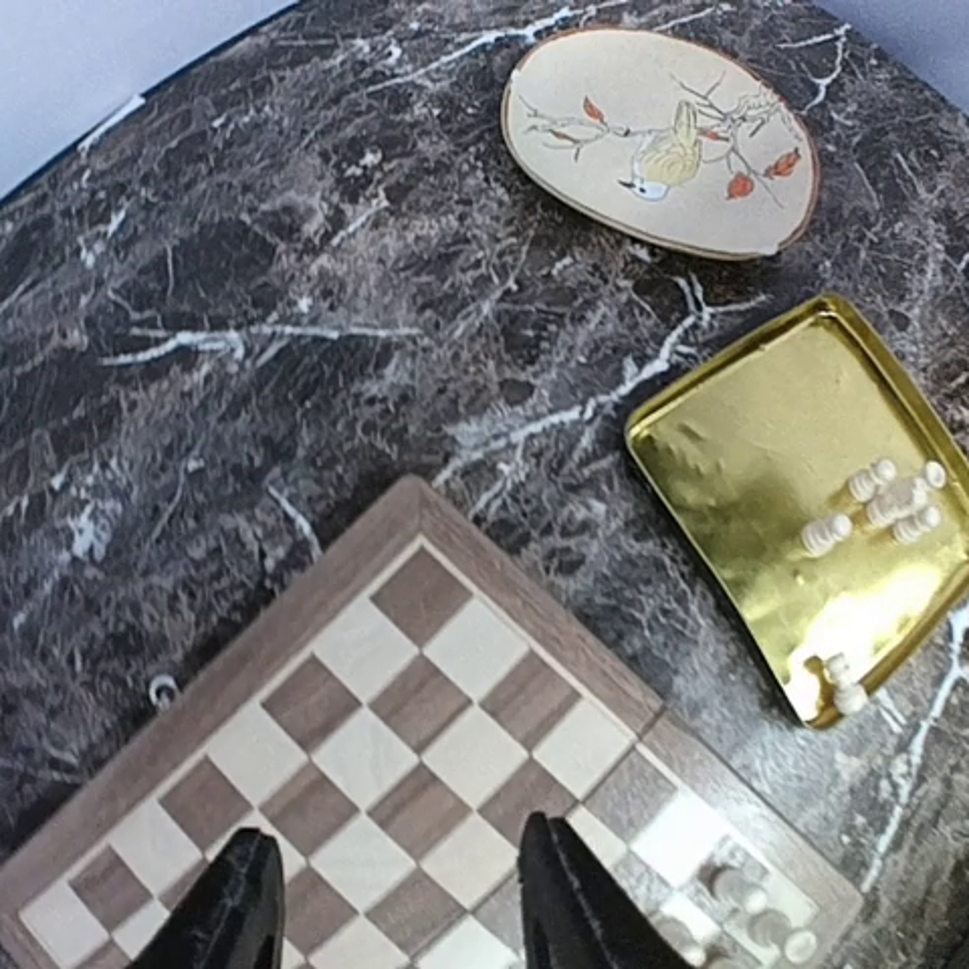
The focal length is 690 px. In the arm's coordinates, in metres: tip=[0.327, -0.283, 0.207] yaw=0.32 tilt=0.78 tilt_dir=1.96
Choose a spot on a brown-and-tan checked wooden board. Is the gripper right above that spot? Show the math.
Brown-and-tan checked wooden board: pixel (414, 701)
Going straight down, the gripper lands at: (430, 779)
Gap right in the picture ≈ -0.005 m
Gap up in the picture ≈ 0.031 m
Picture right, in the arm's axes = (cos(yaw), sin(yaw)) = (cos(0.32), sin(0.32)) = (0.949, 0.315)
Picture up, in the arm's axes = (-sin(yaw), cos(yaw)) = (-0.315, 0.949)
Move = gap right × picture right + gap up × picture up = -0.005 × (0.949, 0.315) + 0.031 × (-0.315, 0.949) = (-0.015, 0.028) m
Target = tip + move = (0.327, -0.283) + (-0.015, 0.028) = (0.312, -0.255) m
Distance to move = √((-0.015)² + 0.028²) = 0.032 m
Lined up (within 0.02 m)? 0.032 ≥ 0.02, so no
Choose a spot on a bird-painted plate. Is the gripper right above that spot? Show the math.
Bird-painted plate: pixel (638, 126)
Going straight down, the gripper lands at: (430, 779)
Gap right in the picture ≈ 0.141 m
Gap up in the picture ≈ 0.349 m
Picture right, in the arm's axes = (cos(yaw), sin(yaw)) = (cos(0.32), sin(0.32)) = (0.949, 0.315)
Picture up, in the arm's axes = (-sin(yaw), cos(yaw)) = (-0.315, 0.949)
Move = gap right × picture right + gap up × picture up = 0.141 × (0.949, 0.315) + 0.349 × (-0.315, 0.949) = (0.024, 0.376) m
Target = tip + move = (0.327, -0.283) + (0.024, 0.376) = (0.351, 0.093) m
Distance to move = √(0.024² + 0.376²) = 0.377 m
Lined up (within 0.02 m)? 0.377 ≥ 0.02, so no
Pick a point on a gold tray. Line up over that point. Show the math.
Gold tray: pixel (751, 449)
Going straight down, the gripper lands at: (430, 779)
Gap right in the picture ≈ 0.161 m
Gap up in the picture ≈ 0.140 m
Picture right, in the arm's axes = (cos(yaw), sin(yaw)) = (cos(0.32), sin(0.32)) = (0.949, 0.315)
Picture up, in the arm's axes = (-sin(yaw), cos(yaw)) = (-0.315, 0.949)
Move = gap right × picture right + gap up × picture up = 0.161 × (0.949, 0.315) + 0.140 × (-0.315, 0.949) = (0.109, 0.184) m
Target = tip + move = (0.327, -0.283) + (0.109, 0.184) = (0.436, -0.099) m
Distance to move = √(0.109² + 0.184²) = 0.214 m
Lined up to begin with (within 0.02 m)? 0.214 ≥ 0.02, so no
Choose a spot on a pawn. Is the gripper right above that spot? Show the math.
Pawn: pixel (869, 483)
Going straight down, the gripper lands at: (430, 779)
Gap right in the picture ≈ 0.222 m
Gap up in the picture ≈ 0.117 m
Picture right, in the arm's axes = (cos(yaw), sin(yaw)) = (cos(0.32), sin(0.32)) = (0.949, 0.315)
Picture up, in the arm's axes = (-sin(yaw), cos(yaw)) = (-0.315, 0.949)
Move = gap right × picture right + gap up × picture up = 0.222 × (0.949, 0.315) + 0.117 × (-0.315, 0.949) = (0.174, 0.181) m
Target = tip + move = (0.327, -0.283) + (0.174, 0.181) = (0.501, -0.102) m
Distance to move = √(0.174² + 0.181²) = 0.251 m
Lined up (within 0.02 m)? 0.251 ≥ 0.02, so no
